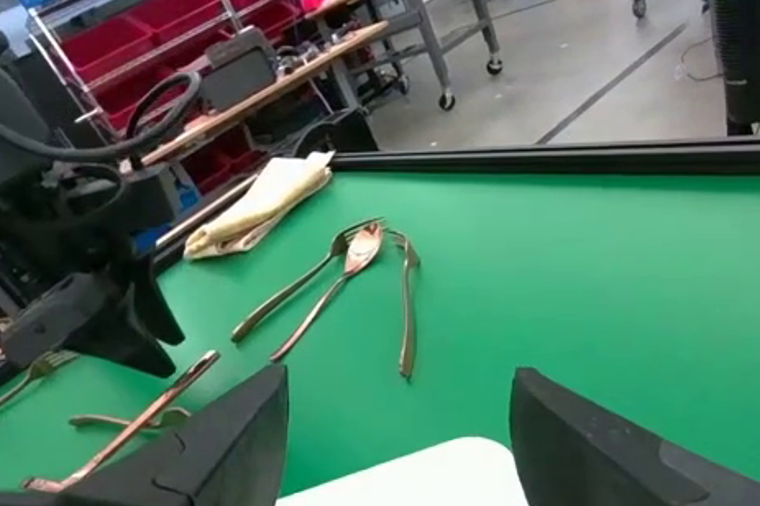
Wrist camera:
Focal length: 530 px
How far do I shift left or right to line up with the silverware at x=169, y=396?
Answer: Close to 14.8 cm to the left.
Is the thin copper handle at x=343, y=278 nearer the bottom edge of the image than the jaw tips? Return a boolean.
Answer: False.
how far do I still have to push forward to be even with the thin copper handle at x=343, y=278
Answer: I'd say 33.8 cm.
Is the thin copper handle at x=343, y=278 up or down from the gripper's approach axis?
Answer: It's down in the gripper's frame.
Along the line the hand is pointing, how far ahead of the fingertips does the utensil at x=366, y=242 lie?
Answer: That'd be 36.5 cm.
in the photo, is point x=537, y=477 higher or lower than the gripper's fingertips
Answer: In the photo, point x=537, y=477 appears lower than the gripper's fingertips.
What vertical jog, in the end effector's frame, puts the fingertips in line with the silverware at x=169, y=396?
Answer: You'd move 16.2 cm down.
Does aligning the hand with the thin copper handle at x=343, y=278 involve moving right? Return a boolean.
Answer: False
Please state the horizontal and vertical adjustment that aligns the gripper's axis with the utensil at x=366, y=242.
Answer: Move 0.5 cm to the right and 7.0 cm down.
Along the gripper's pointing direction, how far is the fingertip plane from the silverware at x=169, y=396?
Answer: Around 25.6 cm to go.
